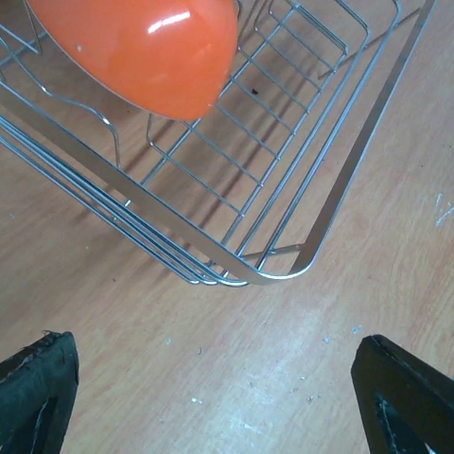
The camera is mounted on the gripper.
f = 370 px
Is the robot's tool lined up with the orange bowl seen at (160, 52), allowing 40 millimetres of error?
No.
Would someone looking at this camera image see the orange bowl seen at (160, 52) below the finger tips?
No.
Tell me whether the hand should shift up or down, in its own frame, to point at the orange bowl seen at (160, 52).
It's up in the gripper's frame.
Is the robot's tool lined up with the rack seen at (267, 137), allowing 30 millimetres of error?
No.
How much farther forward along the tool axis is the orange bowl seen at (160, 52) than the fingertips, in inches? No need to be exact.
Approx. 4 inches.
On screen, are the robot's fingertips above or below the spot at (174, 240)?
The robot's fingertips appear below the spot at (174, 240) in the frame.
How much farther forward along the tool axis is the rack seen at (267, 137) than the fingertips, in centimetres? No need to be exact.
It's 24 centimetres.
